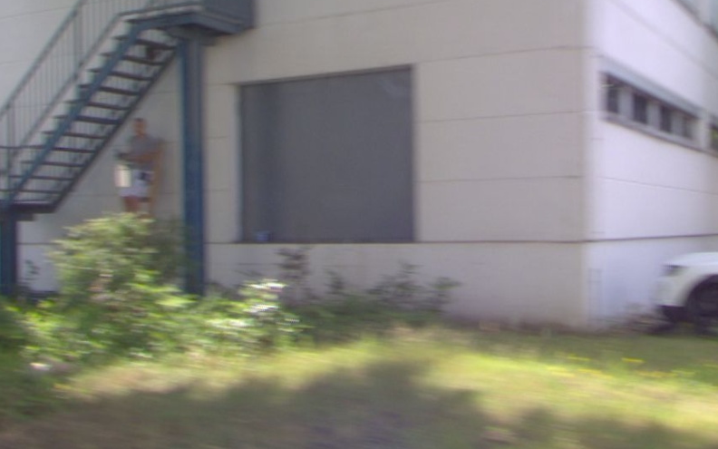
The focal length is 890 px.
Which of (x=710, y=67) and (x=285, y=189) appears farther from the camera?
(x=710, y=67)

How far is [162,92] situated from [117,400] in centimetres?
845

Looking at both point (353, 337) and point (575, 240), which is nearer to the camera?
point (353, 337)

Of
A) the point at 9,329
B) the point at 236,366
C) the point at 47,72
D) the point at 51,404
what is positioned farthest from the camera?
the point at 47,72

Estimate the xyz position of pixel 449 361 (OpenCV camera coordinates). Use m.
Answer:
(0.81, 1.15, 7.73)

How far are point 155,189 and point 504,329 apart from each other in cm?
611

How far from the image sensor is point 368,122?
12.4m

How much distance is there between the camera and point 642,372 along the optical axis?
7324 mm

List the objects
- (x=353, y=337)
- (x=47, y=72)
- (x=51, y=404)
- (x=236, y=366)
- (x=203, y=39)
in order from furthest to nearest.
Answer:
(x=47, y=72)
(x=203, y=39)
(x=353, y=337)
(x=236, y=366)
(x=51, y=404)

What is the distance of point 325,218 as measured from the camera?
12.8 meters

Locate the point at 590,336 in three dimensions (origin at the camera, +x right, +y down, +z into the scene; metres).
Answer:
(2.61, 1.22, 9.74)

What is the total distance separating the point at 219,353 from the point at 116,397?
160cm

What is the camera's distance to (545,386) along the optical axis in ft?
22.4

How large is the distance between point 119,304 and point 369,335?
2.79m

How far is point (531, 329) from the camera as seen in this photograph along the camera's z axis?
1070cm

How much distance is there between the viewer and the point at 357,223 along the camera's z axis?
1245 cm

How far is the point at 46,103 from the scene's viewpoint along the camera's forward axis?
16.0m

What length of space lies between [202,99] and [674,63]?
288 inches

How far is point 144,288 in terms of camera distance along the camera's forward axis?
1022cm

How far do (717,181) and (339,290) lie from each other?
902 centimetres

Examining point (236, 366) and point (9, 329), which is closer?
point (236, 366)

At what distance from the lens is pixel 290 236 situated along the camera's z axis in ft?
43.0

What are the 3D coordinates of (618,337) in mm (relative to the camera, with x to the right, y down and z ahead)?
(3002, 1261, 9941)
